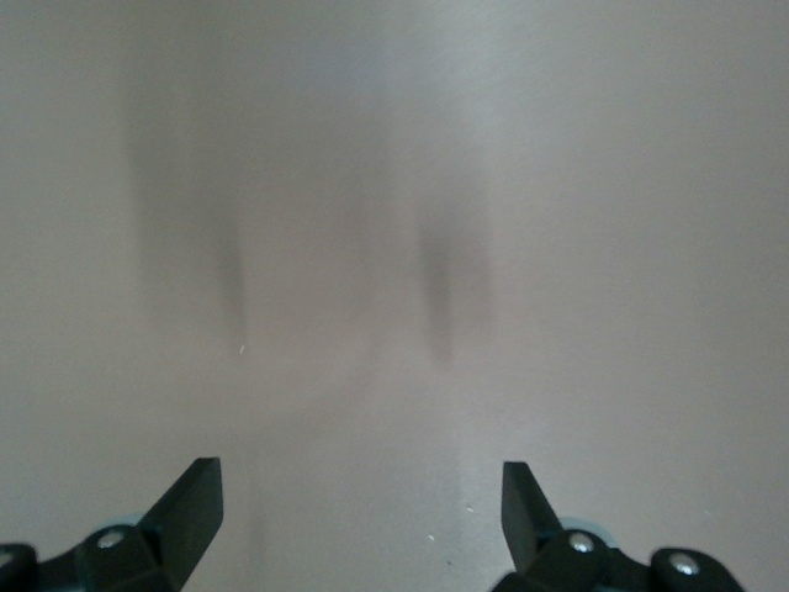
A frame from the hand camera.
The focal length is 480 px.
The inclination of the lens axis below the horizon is 85°.
